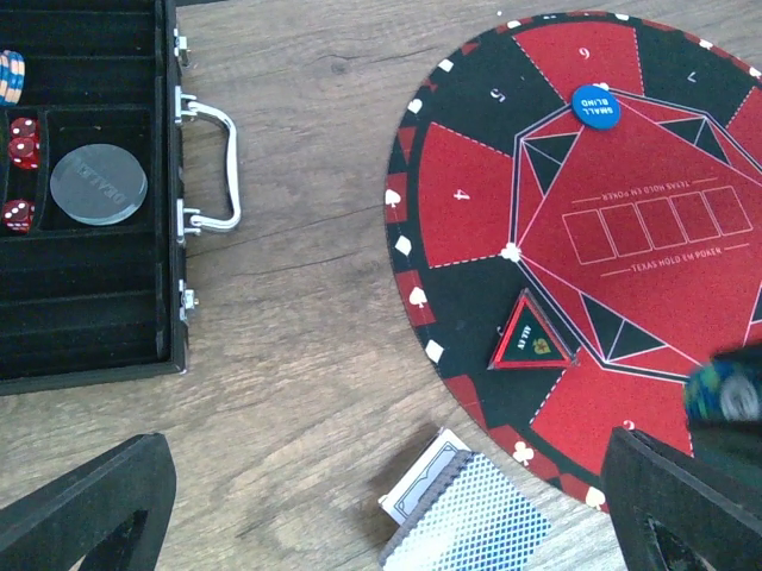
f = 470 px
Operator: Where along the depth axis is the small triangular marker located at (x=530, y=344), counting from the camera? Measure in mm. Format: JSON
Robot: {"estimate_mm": 349}
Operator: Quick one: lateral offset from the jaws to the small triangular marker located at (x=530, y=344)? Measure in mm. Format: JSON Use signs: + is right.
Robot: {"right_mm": 108}
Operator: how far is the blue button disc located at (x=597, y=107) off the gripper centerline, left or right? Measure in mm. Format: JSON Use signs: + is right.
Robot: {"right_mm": 198}
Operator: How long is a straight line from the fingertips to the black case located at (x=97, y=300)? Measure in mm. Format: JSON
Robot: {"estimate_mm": 270}
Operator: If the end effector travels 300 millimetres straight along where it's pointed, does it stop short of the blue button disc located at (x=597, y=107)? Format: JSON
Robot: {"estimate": true}
